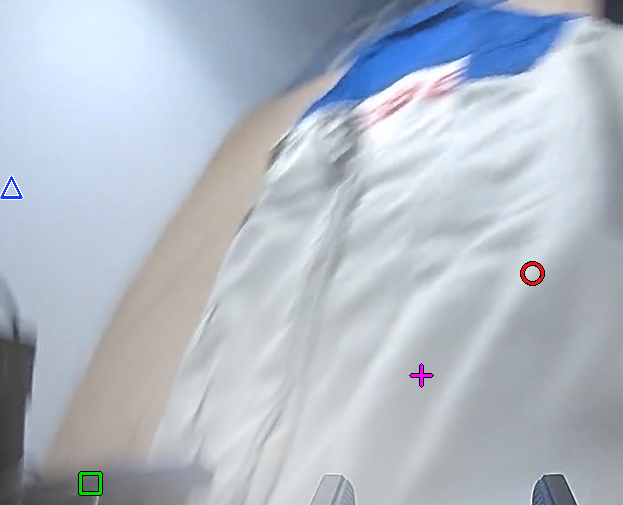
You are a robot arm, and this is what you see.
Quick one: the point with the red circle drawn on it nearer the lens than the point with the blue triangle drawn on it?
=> yes
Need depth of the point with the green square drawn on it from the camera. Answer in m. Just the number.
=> 0.25
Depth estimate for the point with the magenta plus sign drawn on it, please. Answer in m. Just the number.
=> 0.27
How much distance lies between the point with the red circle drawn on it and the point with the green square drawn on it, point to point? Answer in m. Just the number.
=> 0.26
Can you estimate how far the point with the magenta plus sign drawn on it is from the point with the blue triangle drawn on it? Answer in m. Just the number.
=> 0.63
